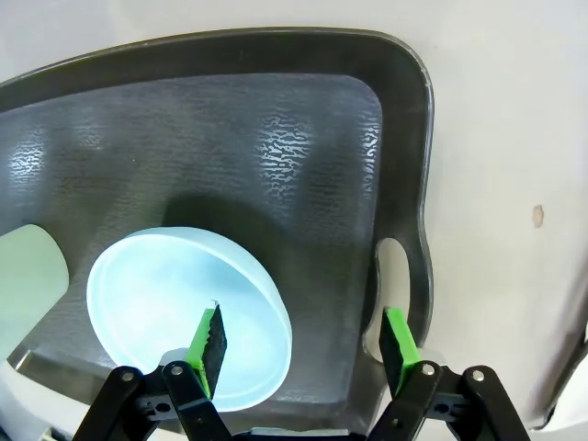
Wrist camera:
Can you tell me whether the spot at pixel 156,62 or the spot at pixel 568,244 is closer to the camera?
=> From the camera's viewpoint, the closer of the spot at pixel 156,62 and the spot at pixel 568,244 is the spot at pixel 156,62.
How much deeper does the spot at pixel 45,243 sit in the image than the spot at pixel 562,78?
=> Along the optical axis, the spot at pixel 45,243 is offset behind the spot at pixel 562,78 by 2.4 inches.
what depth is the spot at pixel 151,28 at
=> From the viewpoint of this photo, the spot at pixel 151,28 is 6.1 inches away.
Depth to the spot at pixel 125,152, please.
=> From the lens, the spot at pixel 125,152 is about 7.1 inches away.
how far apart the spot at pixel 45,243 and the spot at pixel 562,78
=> From the spot at pixel 45,243 to the spot at pixel 562,78 it is 14.4 inches.
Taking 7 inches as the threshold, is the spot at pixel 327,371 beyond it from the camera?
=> Yes
